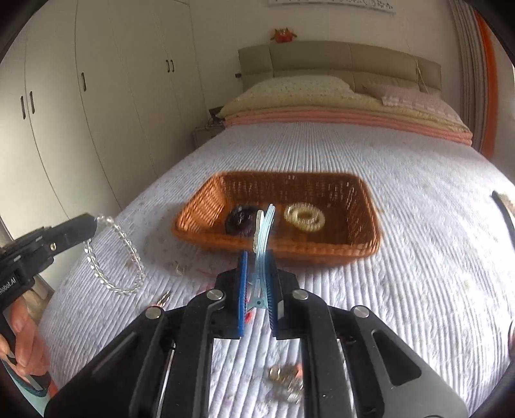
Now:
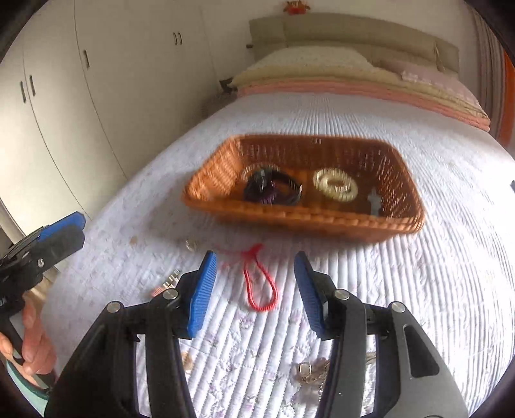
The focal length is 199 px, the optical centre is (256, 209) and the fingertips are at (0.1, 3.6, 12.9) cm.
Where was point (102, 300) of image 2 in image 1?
[100, 315]
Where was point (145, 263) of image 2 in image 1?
[140, 284]
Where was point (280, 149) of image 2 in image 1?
[258, 185]
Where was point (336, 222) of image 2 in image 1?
[298, 251]
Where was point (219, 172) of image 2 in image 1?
[203, 206]
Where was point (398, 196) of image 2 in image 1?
[361, 224]
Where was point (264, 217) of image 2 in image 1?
[240, 247]
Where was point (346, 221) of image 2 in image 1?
[306, 249]
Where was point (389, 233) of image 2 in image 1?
[348, 258]
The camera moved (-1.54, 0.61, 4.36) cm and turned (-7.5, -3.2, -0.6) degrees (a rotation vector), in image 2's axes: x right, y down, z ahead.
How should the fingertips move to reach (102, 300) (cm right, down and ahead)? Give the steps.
Same point in image 1: (100, 315)
Lens distortion: too large to triangulate
Estimated depth: about 19.5 cm
Right of the camera: about -21.9 cm
Down from the camera: about 13.0 cm
From the fingertips = (right, down, depth) - fingertips = (-21.9, 13.0, 19.5) - (0.1, 3.6, 12.9) = (-22.0, 9.4, 6.6) cm
If I closed now, would that point be between the fingertips? no
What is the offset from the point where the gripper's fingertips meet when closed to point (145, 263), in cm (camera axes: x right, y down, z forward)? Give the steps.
Same point in image 1: (140, 284)
Lens distortion: too large to triangulate
Estimated depth: about 23.9 cm
Right of the camera: about -15.5 cm
Down from the camera: about 7.6 cm
From the fingertips = (right, down, depth) - fingertips = (-15.5, 7.6, 23.9) - (0.1, 3.6, 12.9) = (-15.6, 4.0, 11.0) cm
If I closed now, would that point be between the fingertips? no
